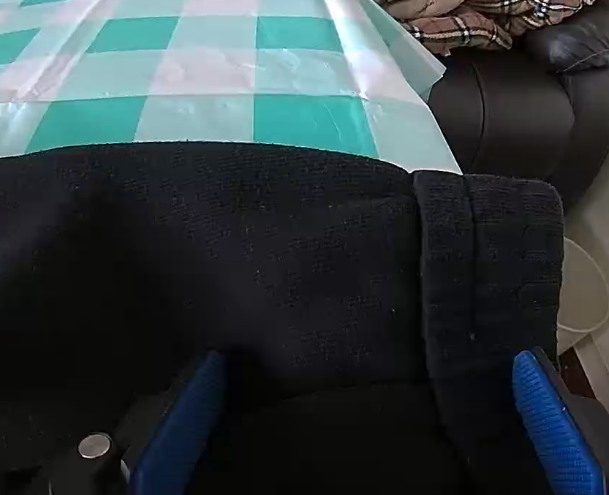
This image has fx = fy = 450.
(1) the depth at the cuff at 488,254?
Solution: 11.4 centimeters
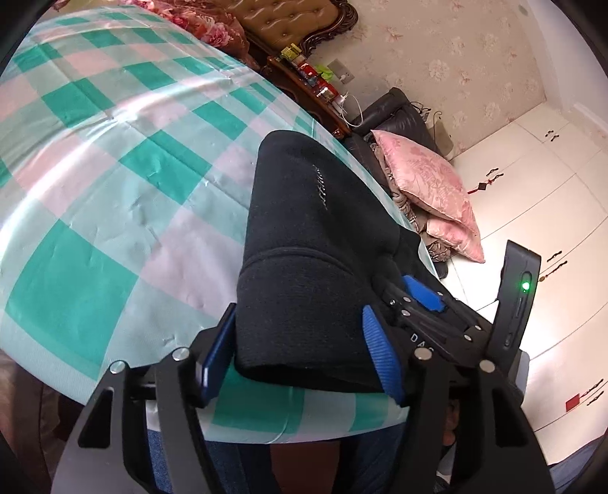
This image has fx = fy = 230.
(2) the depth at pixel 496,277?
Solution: 99.3 centimeters
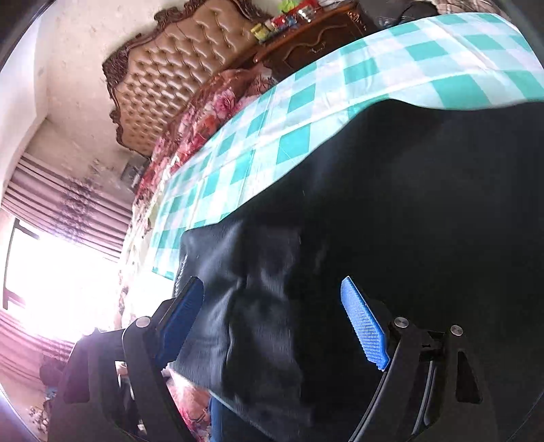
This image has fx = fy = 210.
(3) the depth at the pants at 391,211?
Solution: 12.8 centimeters
